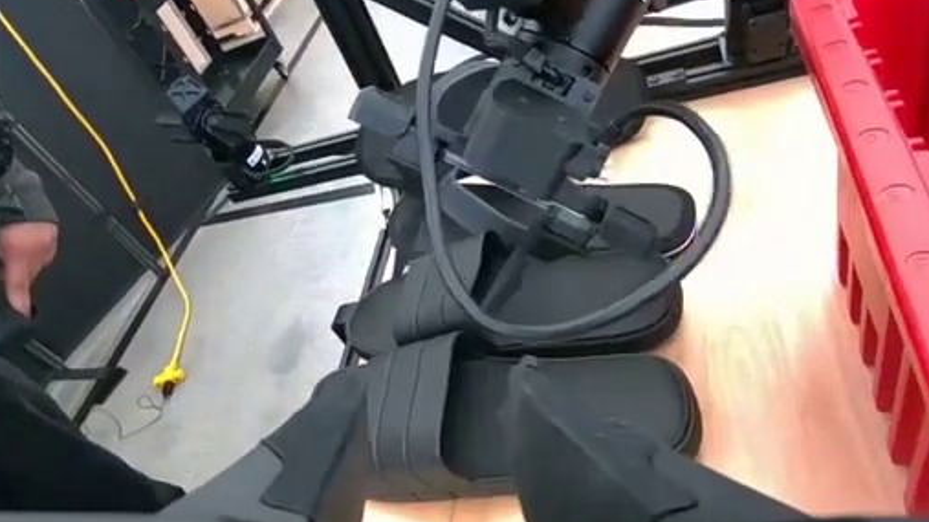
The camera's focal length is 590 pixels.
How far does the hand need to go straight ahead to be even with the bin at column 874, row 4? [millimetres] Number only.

231

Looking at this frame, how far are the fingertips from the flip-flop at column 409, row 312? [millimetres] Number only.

359

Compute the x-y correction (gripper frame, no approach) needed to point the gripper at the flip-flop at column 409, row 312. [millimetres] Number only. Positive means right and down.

[14, 125]

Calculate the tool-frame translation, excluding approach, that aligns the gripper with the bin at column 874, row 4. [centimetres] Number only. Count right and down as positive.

[23.9, -8.7]

